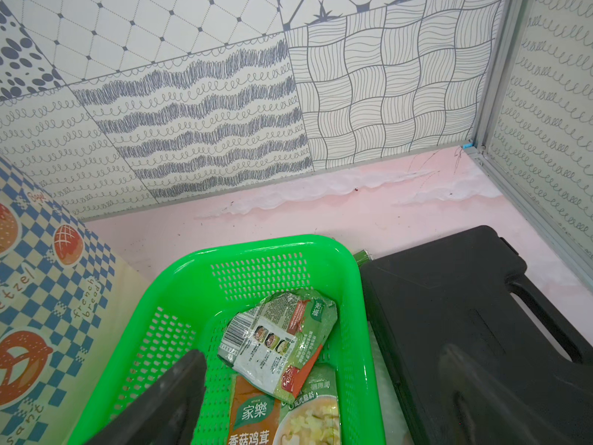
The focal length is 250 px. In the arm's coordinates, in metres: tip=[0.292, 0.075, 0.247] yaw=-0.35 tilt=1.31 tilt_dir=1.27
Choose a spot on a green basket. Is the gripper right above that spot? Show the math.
Green basket: pixel (219, 280)
Where the gripper would land: below the picture
Offset right in the picture ≈ -0.177 m
Offset up in the picture ≈ 0.170 m
Picture right, in the arm's axes = (cos(yaw), sin(yaw)) = (cos(-0.35), sin(-0.35)) = (0.939, -0.343)
Picture up, in the arm's axes = (-sin(yaw), cos(yaw)) = (0.343, 0.939)
Move = offset right × picture right + offset up × picture up = -0.177 × (0.939, -0.343) + 0.170 × (0.343, 0.939) = (-0.108, 0.220) m
Target = tip + move = (0.292, 0.075) + (-0.108, 0.220) = (0.184, 0.295) m
Distance to move = √((-0.108)² + 0.220²) = 0.245 m
Lined up (within 0.02 m)? 0.245 ≥ 0.02, so no
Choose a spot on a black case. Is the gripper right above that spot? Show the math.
Black case: pixel (442, 308)
Where the gripper would land: below the picture
Offset right in the picture ≈ 0.101 m
Offset up in the picture ≈ 0.102 m
Picture right, in the arm's axes = (cos(yaw), sin(yaw)) = (cos(-0.35), sin(-0.35)) = (0.939, -0.343)
Picture up, in the arm's axes = (-sin(yaw), cos(yaw)) = (0.343, 0.939)
Move = offset right × picture right + offset up × picture up = 0.101 × (0.939, -0.343) + 0.102 × (0.343, 0.939) = (0.130, 0.061) m
Target = tip + move = (0.292, 0.075) + (0.130, 0.061) = (0.422, 0.136) m
Distance to move = √(0.130² + 0.061²) = 0.144 m
Lined up (within 0.02 m)? 0.144 ≥ 0.02, so no
